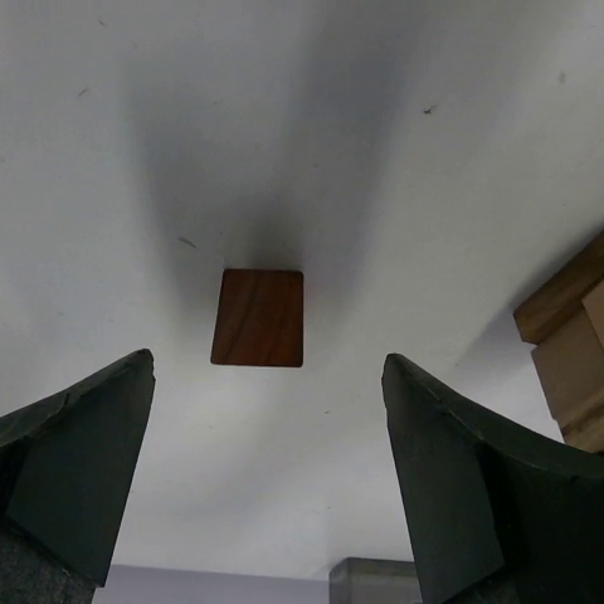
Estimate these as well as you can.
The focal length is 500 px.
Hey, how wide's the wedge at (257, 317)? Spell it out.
one inch

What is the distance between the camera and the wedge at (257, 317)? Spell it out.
seven inches

